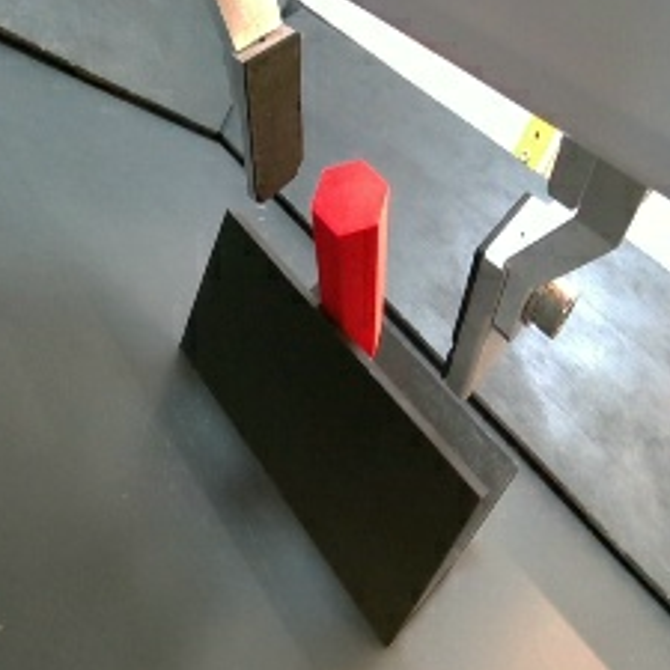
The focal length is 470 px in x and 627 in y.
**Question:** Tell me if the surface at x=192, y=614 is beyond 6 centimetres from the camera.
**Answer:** yes

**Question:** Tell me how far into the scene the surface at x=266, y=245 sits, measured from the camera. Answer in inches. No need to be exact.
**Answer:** It's about 7 inches away.

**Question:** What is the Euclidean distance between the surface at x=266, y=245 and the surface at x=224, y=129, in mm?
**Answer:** The distance is about 377 millimetres.

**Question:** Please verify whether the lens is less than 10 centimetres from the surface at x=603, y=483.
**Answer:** no

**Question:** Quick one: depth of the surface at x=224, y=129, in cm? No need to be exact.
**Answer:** Maybe 51 centimetres.

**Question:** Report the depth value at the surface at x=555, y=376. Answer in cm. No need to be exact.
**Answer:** 36 centimetres.

